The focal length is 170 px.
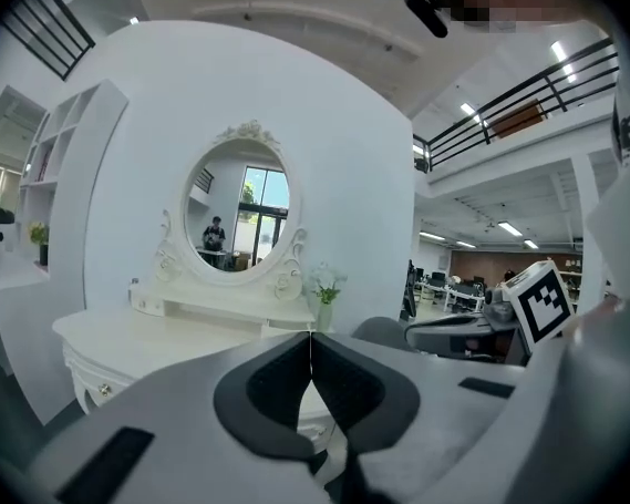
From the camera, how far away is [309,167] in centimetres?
70.1

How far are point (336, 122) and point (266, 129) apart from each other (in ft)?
1.175

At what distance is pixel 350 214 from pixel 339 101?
657 millimetres

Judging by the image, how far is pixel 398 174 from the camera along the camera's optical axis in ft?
2.773

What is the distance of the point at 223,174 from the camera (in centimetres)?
64.8

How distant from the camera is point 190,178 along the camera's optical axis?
1.911 feet

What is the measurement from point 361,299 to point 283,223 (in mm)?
519

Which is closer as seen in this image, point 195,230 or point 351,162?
point 195,230

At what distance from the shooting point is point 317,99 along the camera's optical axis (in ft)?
2.299

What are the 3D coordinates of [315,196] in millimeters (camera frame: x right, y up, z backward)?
(0, 243, -713)

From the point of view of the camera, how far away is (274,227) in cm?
69.4

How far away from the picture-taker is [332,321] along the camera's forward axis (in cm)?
76.0

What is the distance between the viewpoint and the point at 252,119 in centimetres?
62.4

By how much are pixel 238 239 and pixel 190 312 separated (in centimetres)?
36.3

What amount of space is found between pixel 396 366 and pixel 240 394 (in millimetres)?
66

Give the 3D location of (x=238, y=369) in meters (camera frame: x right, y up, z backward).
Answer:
(-0.034, -0.053, -0.062)

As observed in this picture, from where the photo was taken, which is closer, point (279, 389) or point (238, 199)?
point (279, 389)

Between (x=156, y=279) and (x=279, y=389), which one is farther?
(x=156, y=279)

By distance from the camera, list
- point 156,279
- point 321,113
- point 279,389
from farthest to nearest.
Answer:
point 321,113
point 156,279
point 279,389

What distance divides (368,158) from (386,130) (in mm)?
286

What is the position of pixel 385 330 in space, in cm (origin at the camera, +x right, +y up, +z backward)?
(37.0, -41.0, -79.1)

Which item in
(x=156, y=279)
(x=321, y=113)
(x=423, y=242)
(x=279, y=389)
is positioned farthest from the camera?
(x=423, y=242)

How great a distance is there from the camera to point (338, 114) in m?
0.736
